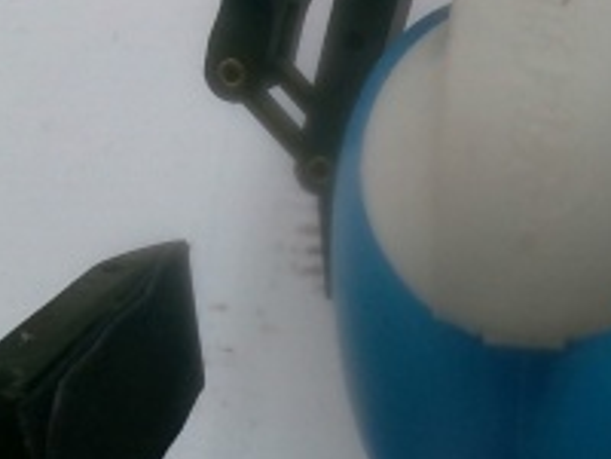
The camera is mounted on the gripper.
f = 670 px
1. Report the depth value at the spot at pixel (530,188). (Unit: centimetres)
About 5.6cm.
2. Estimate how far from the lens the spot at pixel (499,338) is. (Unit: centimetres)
It's roughly 6.1cm from the lens.
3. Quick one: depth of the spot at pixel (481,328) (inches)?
The depth is 2.4in.
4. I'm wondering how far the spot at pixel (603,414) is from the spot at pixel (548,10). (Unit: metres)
Close to 0.043m.
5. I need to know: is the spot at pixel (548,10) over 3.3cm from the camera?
Yes
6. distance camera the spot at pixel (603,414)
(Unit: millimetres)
Looks like 68mm.
